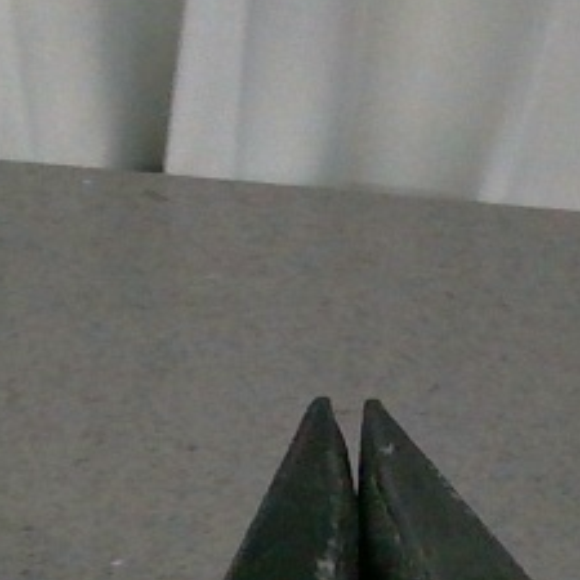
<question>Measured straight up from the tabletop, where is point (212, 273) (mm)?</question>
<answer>Measured up from the tabletop, point (212, 273) is at 0 millimetres.</answer>
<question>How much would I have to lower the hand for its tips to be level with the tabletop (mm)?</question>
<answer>To bring its tips level with the tabletop, the hand must descend 269 millimetres.</answer>
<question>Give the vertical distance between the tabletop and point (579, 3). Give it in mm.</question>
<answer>Measured up from the tabletop, point (579, 3) is at 143 millimetres.</answer>
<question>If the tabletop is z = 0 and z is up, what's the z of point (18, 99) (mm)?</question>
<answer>Relative to the tabletop, the height of point (18, 99) is 52 millimetres.</answer>
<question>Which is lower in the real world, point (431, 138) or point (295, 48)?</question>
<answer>The one that's lower is point (431, 138).</answer>
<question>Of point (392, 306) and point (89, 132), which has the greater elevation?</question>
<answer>The one that's higher is point (89, 132).</answer>
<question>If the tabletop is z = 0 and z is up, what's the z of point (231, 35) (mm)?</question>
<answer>Point (231, 35) is 109 millimetres above the tabletop.</answer>
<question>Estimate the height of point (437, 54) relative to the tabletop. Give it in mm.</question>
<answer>Point (437, 54) is 95 millimetres above the tabletop.</answer>
